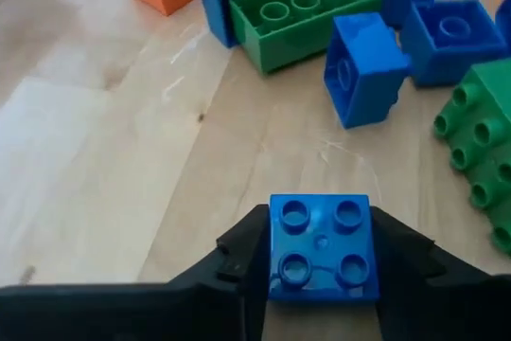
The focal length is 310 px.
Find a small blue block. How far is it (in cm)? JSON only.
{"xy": [324, 270], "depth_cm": 8.7}
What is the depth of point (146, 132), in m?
0.125
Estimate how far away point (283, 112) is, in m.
0.131
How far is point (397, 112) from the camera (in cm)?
13.2
